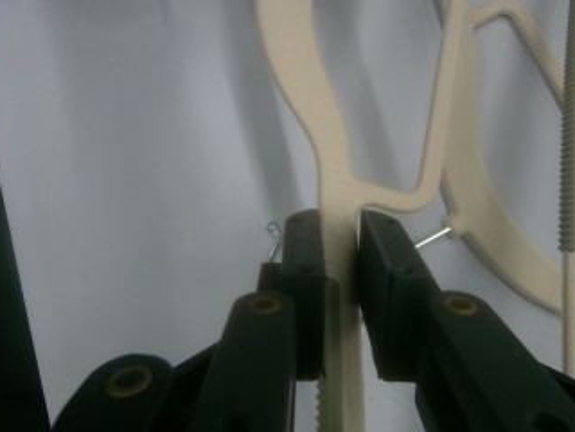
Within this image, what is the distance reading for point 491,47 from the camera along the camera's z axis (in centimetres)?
16.5

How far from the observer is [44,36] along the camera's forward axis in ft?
0.56

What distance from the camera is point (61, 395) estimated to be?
158mm

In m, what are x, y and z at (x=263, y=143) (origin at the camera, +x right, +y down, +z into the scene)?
(-0.010, -0.031, 0.165)

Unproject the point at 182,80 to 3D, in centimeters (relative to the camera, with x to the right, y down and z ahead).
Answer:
(-4.5, -5.8, 16.8)

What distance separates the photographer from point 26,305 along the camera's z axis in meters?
0.16

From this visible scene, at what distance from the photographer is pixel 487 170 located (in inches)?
6.34

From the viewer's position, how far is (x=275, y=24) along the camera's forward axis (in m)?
0.10

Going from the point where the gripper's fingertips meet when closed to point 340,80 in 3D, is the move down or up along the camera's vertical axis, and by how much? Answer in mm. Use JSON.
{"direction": "up", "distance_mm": 64}

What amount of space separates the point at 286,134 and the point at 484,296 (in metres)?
0.11

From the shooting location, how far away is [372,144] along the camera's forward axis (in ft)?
0.54

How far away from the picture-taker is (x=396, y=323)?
0.07 metres

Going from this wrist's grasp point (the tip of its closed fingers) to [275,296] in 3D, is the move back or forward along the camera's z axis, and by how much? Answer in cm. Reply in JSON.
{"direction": "back", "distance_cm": 4.3}

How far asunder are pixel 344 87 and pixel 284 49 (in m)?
0.07

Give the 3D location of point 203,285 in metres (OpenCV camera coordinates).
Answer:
(-0.034, 0.028, 0.160)

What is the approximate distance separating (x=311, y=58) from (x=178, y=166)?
0.281 ft

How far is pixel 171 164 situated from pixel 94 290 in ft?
0.20

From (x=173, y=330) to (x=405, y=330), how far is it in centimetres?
11.5

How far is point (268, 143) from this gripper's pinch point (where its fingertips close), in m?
0.07

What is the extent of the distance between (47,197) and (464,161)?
0.17 m

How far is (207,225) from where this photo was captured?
16.2 cm

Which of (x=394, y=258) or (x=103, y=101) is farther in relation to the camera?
(x=103, y=101)

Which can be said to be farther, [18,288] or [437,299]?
[18,288]

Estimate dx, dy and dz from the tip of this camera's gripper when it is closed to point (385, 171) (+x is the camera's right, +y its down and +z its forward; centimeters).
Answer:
(2.8, -2.5, 5.0)
